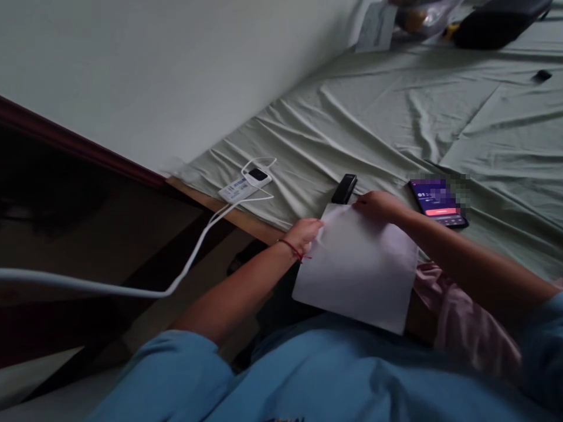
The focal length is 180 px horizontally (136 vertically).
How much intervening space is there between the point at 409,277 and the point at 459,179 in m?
0.30

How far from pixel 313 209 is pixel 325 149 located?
0.26m

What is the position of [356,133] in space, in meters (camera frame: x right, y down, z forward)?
(0.229, -0.313, 0.536)

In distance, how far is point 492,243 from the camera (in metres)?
0.29

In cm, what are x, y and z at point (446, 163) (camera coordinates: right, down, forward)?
(40.8, -15.7, 39.0)

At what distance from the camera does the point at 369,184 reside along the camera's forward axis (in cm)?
43.6

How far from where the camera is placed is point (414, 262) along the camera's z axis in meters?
0.30

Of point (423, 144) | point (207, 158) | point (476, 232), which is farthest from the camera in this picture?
point (207, 158)

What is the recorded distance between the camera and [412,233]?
10.54 inches

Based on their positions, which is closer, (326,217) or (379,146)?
(326,217)

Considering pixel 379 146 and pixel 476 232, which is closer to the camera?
pixel 476 232

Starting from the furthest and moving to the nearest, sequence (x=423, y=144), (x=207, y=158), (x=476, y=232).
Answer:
(x=207, y=158), (x=423, y=144), (x=476, y=232)

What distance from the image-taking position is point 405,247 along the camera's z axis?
1.019ft

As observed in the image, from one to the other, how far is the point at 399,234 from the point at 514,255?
0.742 feet

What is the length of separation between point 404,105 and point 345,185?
459 millimetres

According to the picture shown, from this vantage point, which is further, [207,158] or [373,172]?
[207,158]

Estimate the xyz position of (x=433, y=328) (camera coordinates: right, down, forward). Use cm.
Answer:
(25.7, 26.5, 26.3)

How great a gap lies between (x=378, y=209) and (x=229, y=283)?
296 mm

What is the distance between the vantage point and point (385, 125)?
518 millimetres

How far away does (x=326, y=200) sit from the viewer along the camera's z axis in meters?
0.45

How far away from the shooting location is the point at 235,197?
0.53 m

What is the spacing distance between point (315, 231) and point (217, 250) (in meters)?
0.89

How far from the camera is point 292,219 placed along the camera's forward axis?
0.46 meters
